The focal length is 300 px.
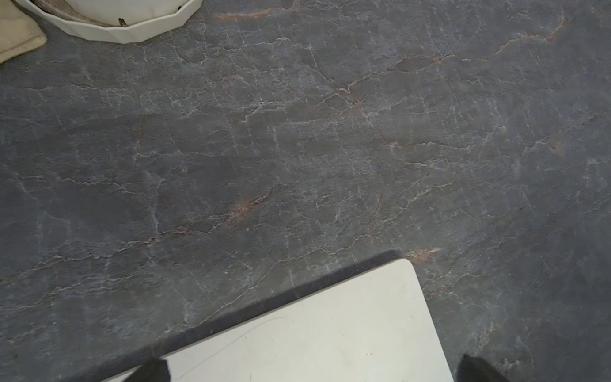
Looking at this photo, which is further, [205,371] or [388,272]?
[388,272]

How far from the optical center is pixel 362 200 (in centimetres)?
26.8

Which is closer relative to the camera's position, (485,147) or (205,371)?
(205,371)

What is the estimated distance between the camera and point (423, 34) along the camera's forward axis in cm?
34.5

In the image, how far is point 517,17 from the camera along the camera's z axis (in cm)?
40.4

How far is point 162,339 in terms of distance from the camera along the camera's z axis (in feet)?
0.651

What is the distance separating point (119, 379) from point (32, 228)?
10.8 centimetres

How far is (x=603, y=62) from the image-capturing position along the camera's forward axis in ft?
1.431

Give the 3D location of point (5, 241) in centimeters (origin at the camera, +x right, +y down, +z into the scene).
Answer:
(-19.1, 3.1, 19.0)

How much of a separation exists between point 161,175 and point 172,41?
112 mm

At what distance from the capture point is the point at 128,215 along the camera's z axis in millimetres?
213

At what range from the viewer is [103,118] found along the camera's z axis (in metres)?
0.226

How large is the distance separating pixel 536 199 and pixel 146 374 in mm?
391

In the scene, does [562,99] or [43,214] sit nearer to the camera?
[43,214]

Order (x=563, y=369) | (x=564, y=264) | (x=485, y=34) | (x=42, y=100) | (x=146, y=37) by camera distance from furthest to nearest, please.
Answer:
1. (x=485, y=34)
2. (x=564, y=264)
3. (x=563, y=369)
4. (x=146, y=37)
5. (x=42, y=100)

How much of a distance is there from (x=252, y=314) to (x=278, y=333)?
0.92 inches

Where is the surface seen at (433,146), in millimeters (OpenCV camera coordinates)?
(131, -42, 306)

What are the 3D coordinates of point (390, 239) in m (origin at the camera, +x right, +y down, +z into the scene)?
(0.076, 0.041, 0.265)

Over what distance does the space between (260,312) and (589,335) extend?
343 millimetres

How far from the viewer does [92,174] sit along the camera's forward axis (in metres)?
0.214

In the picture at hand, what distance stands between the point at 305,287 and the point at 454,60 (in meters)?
0.295

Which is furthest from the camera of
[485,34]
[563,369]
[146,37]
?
[485,34]

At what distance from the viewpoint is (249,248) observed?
0.230 m
